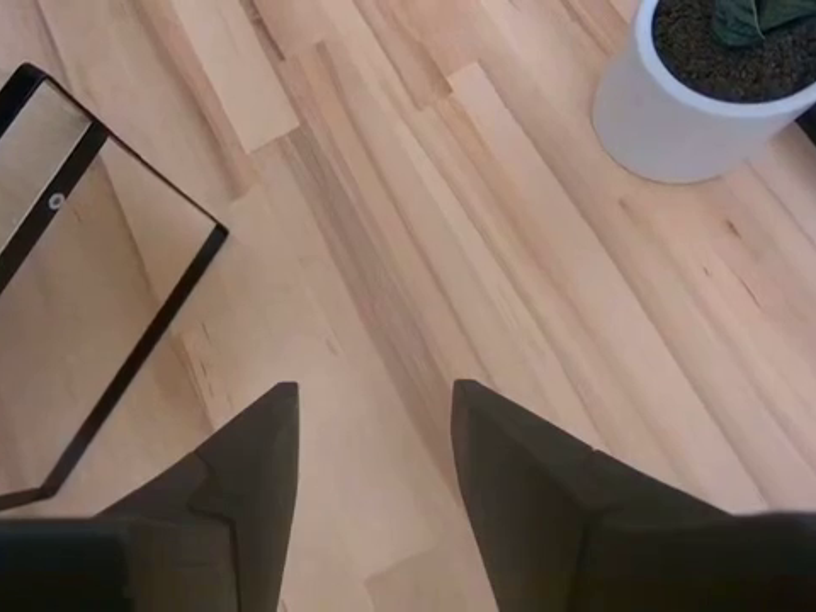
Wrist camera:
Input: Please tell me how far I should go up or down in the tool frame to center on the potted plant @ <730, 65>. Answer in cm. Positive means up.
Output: 7.4
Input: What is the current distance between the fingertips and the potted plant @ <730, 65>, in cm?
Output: 27.2
